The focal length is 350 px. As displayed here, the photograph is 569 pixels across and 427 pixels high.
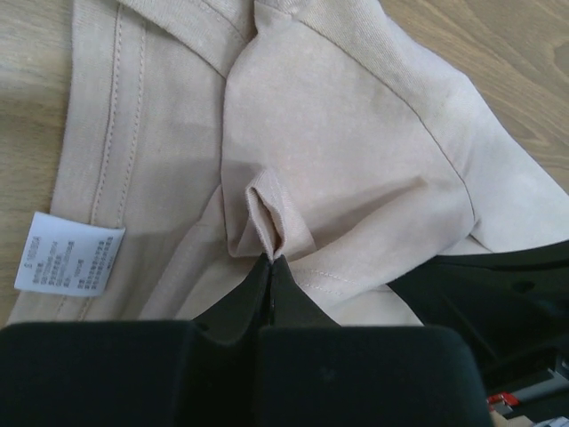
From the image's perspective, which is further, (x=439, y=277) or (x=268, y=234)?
(x=439, y=277)

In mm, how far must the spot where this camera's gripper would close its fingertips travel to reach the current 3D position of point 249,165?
45

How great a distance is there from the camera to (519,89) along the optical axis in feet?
0.913

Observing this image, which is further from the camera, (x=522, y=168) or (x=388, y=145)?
(x=522, y=168)

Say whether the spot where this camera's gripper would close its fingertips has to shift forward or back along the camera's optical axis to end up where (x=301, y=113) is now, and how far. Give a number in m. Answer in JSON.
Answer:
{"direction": "forward", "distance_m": 0.021}

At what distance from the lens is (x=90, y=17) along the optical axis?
0.122 m

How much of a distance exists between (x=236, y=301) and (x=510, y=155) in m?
0.279

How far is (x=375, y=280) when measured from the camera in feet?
0.590

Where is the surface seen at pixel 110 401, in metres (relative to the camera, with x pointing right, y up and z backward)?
(-0.015, -0.015, -0.029)

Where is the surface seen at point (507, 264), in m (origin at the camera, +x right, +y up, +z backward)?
(0.114, -0.024, -0.179)

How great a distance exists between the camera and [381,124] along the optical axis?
0.194 m

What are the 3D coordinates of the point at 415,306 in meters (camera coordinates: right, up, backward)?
(0.078, -0.054, -0.210)

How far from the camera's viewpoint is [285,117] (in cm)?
16.6

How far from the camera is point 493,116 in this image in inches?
9.73

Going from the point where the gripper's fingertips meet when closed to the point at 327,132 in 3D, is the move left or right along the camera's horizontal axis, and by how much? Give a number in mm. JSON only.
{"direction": "right", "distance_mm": 27}

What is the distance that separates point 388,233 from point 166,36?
0.139 m

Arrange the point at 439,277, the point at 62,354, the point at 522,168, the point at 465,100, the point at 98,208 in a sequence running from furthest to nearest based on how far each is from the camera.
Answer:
the point at 522,168, the point at 465,100, the point at 439,277, the point at 98,208, the point at 62,354

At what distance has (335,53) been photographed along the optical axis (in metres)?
0.169

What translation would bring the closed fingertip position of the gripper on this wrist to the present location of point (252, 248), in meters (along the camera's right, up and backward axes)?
(-0.009, 0.005, -0.007)

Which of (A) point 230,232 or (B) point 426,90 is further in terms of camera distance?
(B) point 426,90

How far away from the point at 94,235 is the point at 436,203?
18.5 cm

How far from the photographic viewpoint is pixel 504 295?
171 mm

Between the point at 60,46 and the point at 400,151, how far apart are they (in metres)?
0.171

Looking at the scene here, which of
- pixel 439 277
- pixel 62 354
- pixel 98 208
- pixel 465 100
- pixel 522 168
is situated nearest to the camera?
pixel 62 354

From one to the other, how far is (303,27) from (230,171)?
2.89 inches

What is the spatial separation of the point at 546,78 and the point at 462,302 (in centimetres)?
23.5

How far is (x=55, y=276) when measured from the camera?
13.2cm
